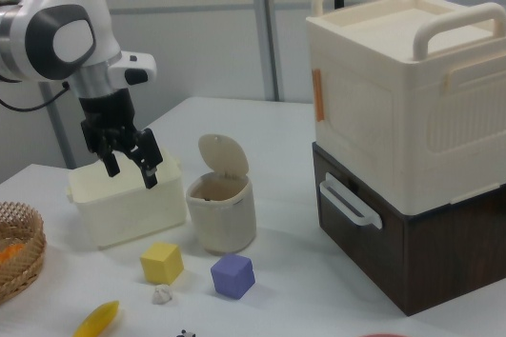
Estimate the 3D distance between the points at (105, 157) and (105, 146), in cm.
4.4
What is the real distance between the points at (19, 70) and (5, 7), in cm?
8.7
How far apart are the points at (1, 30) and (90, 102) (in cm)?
17.0
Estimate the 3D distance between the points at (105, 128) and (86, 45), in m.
0.148
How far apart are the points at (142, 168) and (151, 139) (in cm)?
5.2
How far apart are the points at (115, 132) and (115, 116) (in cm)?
4.1
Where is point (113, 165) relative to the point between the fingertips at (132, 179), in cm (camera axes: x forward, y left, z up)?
1.4, 3.6, 2.6
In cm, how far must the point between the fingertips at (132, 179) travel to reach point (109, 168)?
4.7
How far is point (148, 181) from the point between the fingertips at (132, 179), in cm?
5.2
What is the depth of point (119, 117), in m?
0.880
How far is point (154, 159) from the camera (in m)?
0.912
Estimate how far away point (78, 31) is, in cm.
74.9
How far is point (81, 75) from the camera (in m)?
0.826
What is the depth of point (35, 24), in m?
0.709
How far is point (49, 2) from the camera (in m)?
0.732
